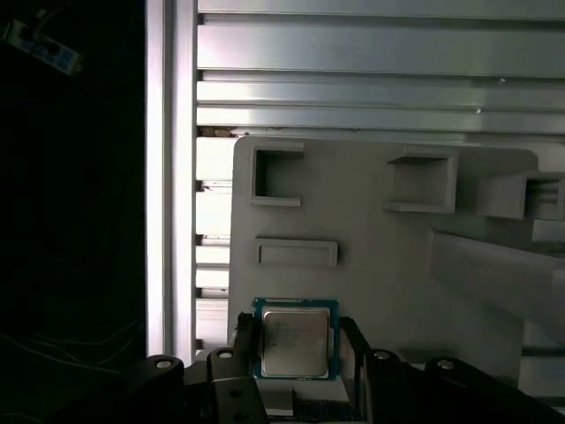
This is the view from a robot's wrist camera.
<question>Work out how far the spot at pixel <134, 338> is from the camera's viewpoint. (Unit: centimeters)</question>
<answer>around 112.5 cm</answer>
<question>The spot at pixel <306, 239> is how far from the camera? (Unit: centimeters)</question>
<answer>around 25.1 cm</answer>
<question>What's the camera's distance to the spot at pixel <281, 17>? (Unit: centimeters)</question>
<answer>around 24.9 cm</answer>
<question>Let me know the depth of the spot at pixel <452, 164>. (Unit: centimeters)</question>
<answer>around 20.9 cm</answer>
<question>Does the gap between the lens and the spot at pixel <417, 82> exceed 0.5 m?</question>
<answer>no</answer>
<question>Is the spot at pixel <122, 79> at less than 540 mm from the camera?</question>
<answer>no</answer>
